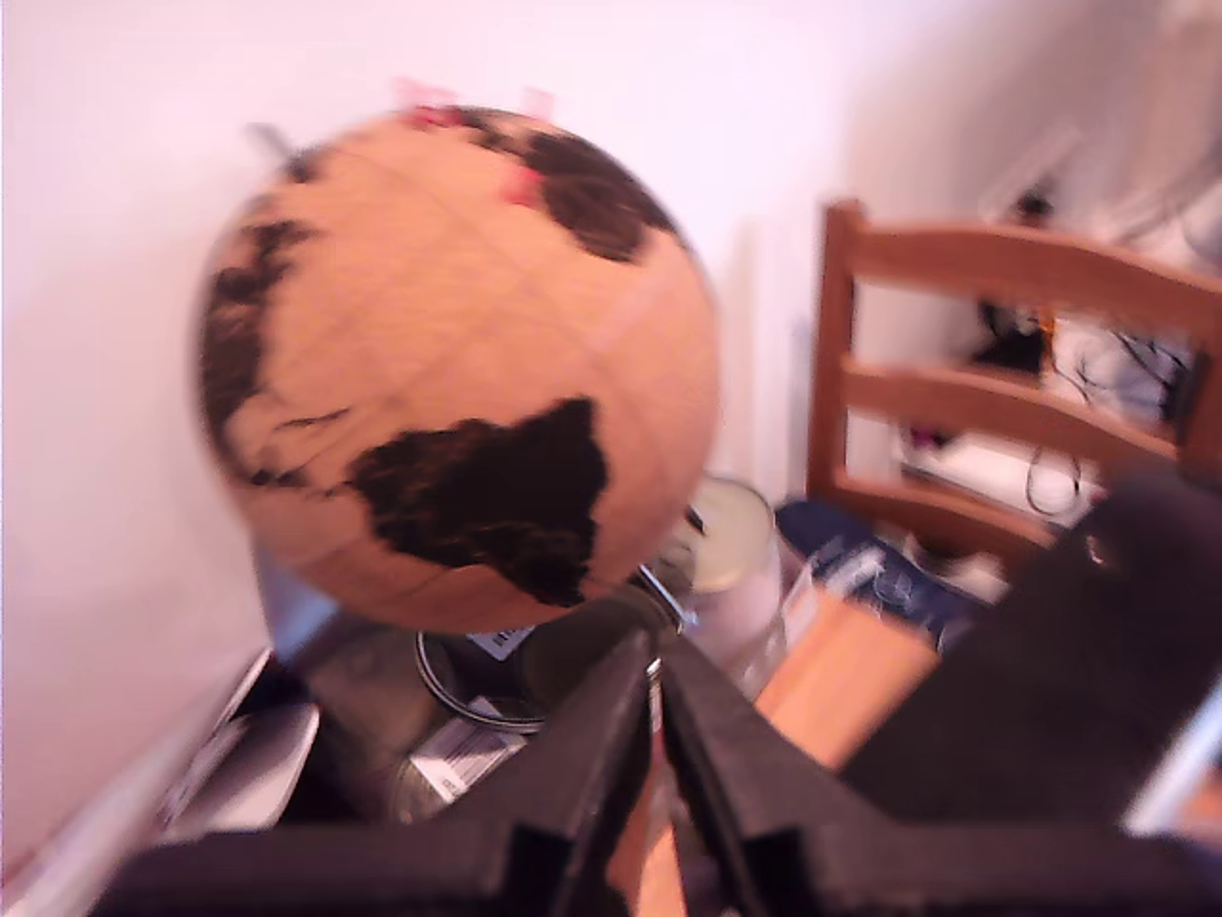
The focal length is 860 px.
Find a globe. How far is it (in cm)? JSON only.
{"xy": [461, 365], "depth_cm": 30.1}
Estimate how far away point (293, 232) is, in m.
0.315
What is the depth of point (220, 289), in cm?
33.7
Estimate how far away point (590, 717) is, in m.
0.101
